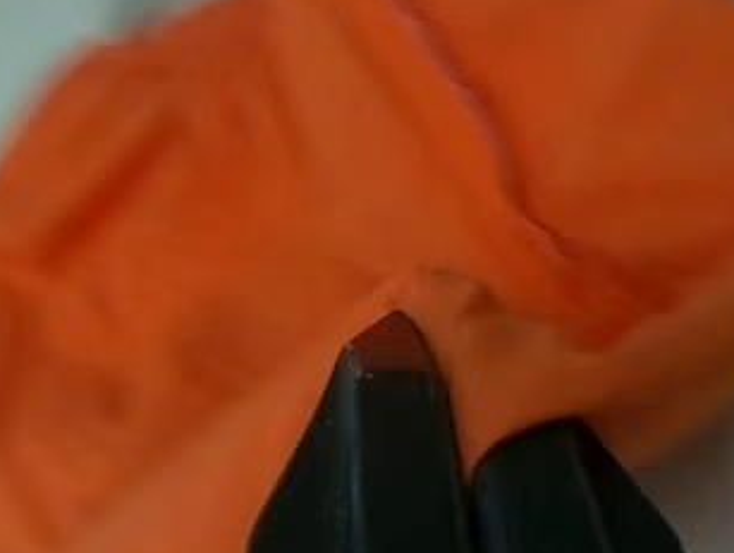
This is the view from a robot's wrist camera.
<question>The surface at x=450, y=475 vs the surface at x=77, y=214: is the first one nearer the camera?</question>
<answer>yes</answer>
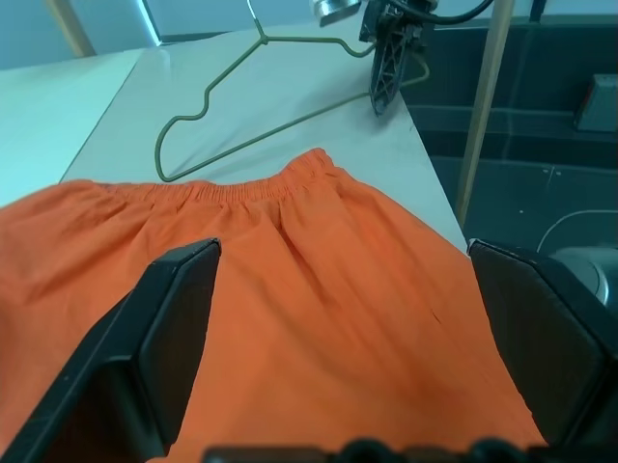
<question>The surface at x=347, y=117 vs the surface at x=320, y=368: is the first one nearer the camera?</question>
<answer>no</answer>
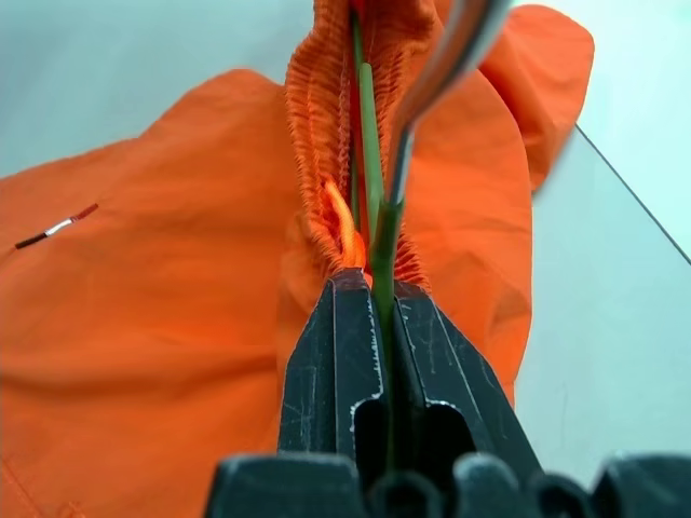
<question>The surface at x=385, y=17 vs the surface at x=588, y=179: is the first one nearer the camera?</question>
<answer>yes</answer>
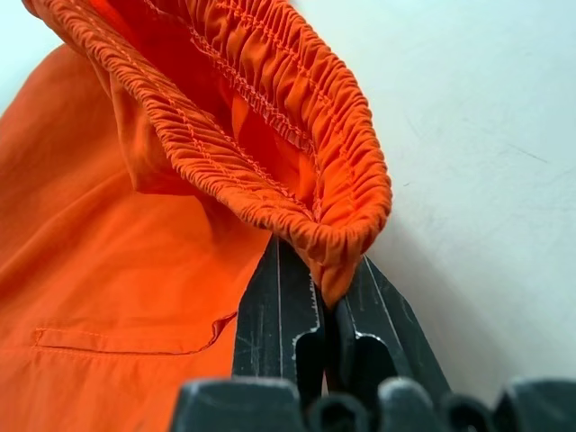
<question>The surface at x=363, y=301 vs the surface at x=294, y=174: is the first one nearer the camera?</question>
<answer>yes</answer>
